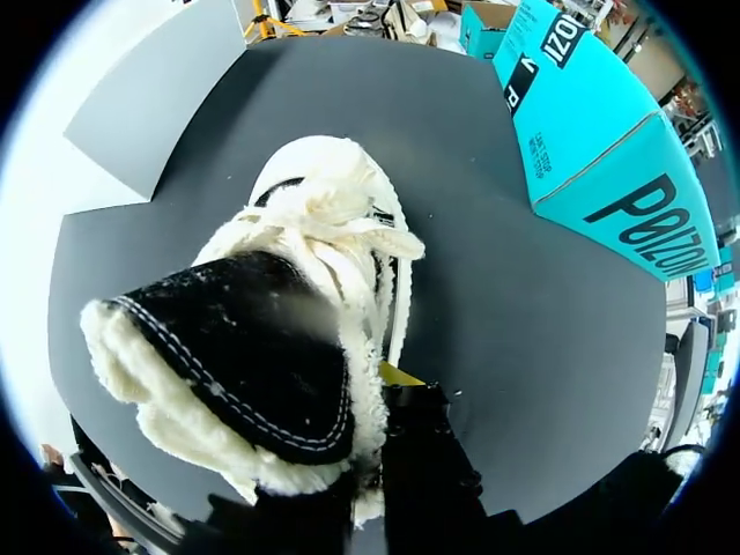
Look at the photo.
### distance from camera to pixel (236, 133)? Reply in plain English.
The distance from the camera to pixel (236, 133) is 18.5 cm.

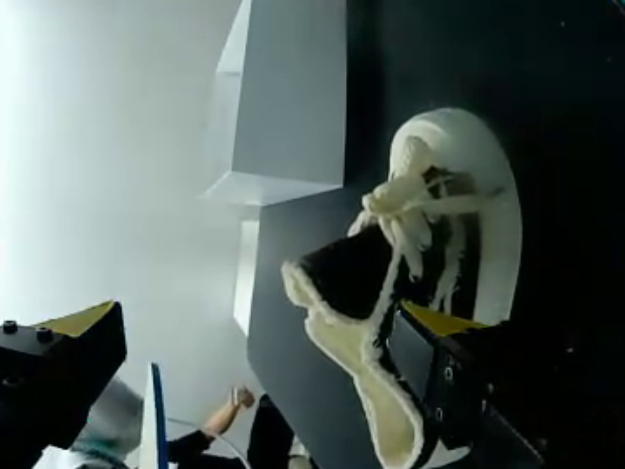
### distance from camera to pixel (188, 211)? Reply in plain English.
The distance from the camera to pixel (188, 211) is 162.8 cm.

